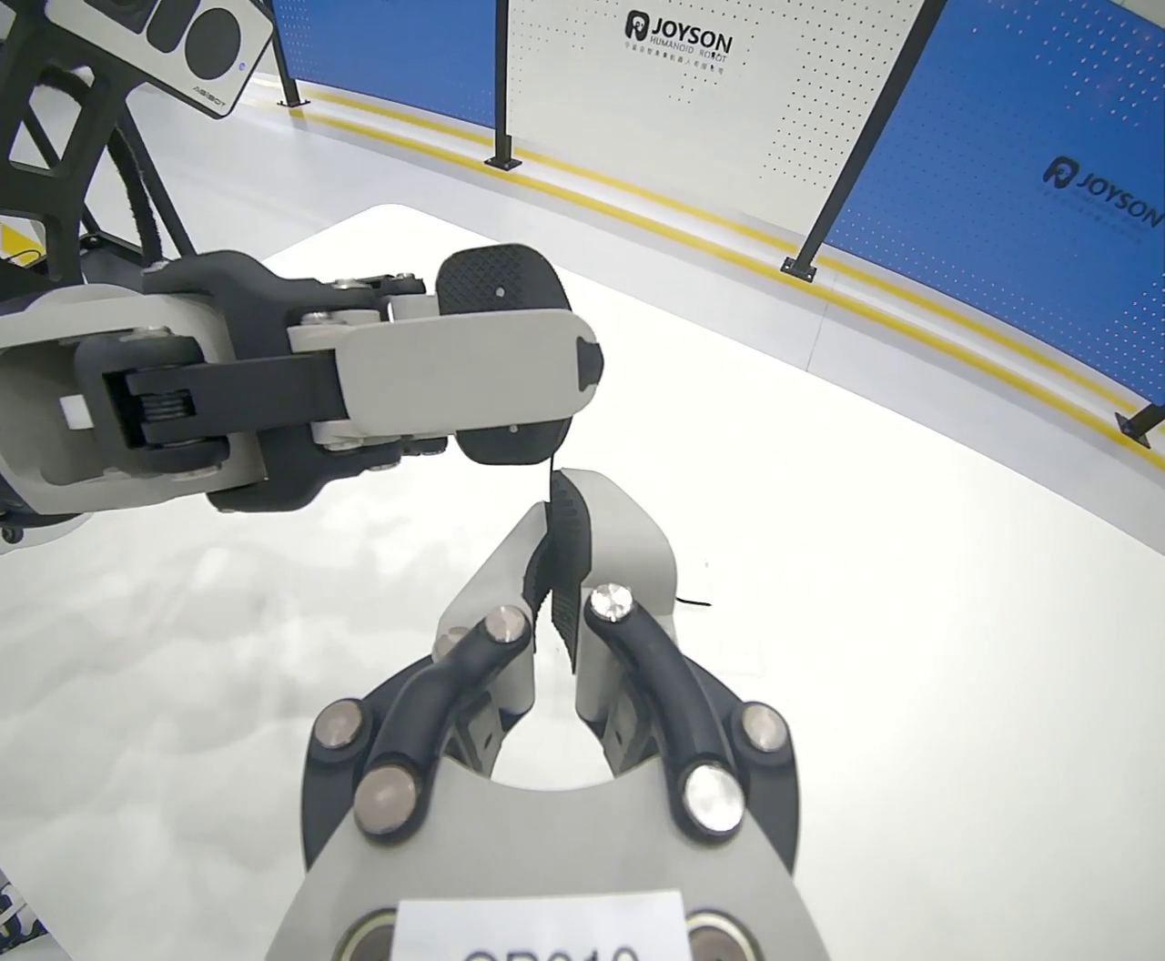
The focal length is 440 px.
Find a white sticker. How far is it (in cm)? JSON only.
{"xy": [612, 925], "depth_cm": 4.9}
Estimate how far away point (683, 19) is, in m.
1.30
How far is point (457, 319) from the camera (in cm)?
8.6
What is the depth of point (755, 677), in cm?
25.6
